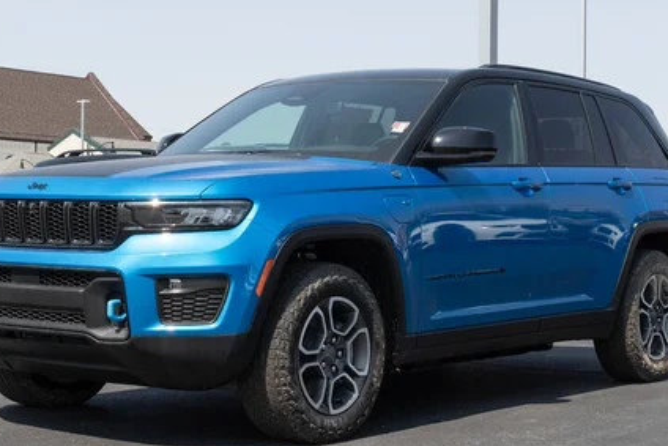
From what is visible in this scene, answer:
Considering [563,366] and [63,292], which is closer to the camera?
[63,292]

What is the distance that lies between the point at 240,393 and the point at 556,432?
1.51 meters

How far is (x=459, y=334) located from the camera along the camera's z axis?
22.8 feet

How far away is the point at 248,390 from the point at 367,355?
25.6 inches

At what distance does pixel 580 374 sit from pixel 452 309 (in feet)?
7.98

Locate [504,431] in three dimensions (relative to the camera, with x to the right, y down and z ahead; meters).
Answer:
(0.79, 0.96, 6.57)

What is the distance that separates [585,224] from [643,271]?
2.59ft

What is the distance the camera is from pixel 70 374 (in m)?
6.18

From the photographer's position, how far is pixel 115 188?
19.1 feet

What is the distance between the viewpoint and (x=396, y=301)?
6531 millimetres

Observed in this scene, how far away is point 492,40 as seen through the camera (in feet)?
49.7

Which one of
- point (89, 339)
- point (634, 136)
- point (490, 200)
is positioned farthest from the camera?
point (634, 136)

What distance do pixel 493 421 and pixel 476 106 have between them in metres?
1.63

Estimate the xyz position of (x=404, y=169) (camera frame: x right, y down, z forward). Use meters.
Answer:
(0.33, -0.25, 6.66)

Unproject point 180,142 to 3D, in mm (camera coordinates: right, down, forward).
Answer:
(-809, -423, 7560)

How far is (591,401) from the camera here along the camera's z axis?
770 centimetres

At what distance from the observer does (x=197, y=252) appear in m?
5.71

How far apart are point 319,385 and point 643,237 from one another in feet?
10.2

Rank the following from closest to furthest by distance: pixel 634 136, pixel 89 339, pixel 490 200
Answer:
pixel 89 339 < pixel 490 200 < pixel 634 136

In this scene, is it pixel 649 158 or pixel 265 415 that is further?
pixel 649 158

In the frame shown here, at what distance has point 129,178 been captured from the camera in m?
5.87

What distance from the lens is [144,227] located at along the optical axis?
18.9 feet

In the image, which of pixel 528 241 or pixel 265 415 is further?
pixel 528 241
